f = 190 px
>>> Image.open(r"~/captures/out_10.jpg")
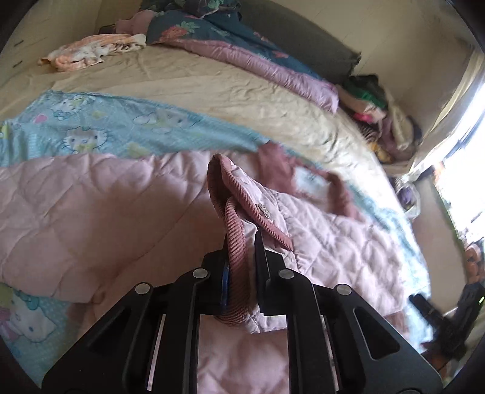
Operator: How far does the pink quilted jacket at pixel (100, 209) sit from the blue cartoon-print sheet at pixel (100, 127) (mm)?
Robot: 189 mm
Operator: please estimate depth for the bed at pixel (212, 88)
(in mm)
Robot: 504 mm
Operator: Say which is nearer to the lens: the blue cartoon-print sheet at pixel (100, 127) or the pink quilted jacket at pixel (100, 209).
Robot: The pink quilted jacket
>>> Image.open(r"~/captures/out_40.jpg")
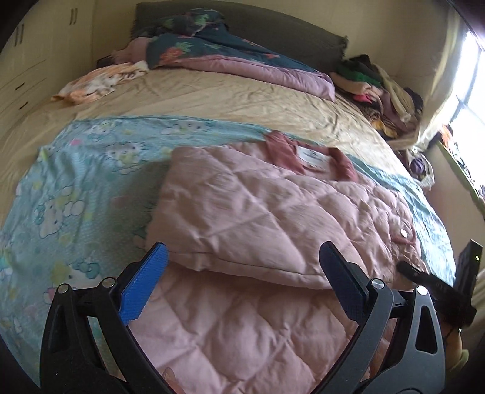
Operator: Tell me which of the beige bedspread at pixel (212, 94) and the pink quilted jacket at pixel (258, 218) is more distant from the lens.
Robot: The beige bedspread
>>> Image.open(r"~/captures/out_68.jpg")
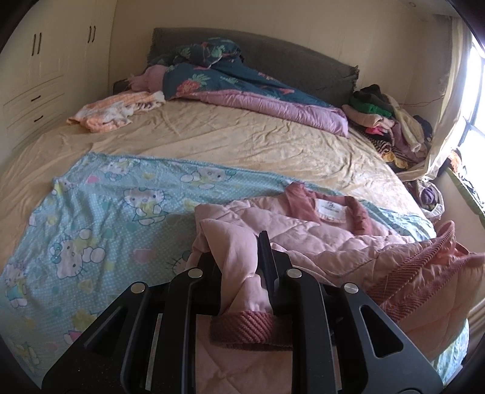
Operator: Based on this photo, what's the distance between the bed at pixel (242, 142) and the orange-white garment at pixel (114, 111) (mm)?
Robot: 584 mm
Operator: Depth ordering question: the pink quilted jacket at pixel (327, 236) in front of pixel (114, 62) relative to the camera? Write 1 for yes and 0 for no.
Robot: 1
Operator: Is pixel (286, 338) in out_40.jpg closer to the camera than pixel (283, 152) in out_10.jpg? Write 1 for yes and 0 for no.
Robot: 1
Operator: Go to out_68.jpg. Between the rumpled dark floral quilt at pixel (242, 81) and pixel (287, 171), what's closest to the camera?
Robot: Pixel (287, 171)
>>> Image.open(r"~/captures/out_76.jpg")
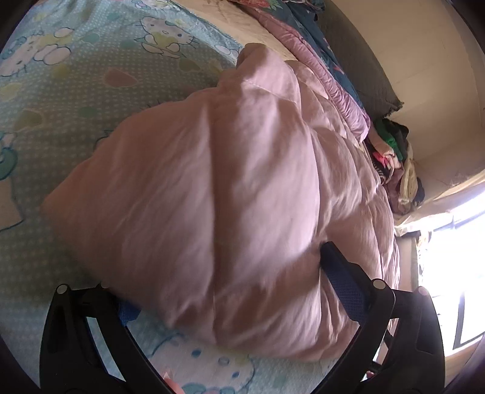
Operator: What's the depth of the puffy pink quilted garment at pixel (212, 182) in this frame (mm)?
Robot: 49 mm
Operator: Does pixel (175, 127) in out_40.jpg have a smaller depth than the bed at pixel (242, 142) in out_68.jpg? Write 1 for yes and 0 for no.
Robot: 1
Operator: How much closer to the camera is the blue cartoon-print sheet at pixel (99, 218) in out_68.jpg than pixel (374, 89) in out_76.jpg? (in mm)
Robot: 956 mm
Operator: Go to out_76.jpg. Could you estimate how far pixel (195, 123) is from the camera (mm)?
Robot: 49 mm
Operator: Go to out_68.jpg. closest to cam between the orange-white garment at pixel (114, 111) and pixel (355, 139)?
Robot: The orange-white garment at pixel (114, 111)
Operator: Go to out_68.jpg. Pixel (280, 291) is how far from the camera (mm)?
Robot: 72 mm
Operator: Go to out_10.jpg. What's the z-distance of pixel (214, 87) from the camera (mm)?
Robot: 517 mm
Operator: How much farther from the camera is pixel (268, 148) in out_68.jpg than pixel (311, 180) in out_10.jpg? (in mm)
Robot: 303 mm
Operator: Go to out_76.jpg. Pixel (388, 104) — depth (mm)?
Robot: 1268 mm
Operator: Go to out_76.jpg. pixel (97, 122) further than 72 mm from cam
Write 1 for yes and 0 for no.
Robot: 1
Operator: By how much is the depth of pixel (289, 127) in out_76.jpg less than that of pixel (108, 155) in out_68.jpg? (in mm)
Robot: 357 mm
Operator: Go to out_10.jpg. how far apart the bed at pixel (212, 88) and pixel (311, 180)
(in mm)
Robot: 409 mm
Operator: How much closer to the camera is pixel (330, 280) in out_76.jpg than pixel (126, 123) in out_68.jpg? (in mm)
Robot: 534 mm
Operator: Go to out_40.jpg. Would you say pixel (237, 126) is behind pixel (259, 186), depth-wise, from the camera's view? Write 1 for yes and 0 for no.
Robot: 1
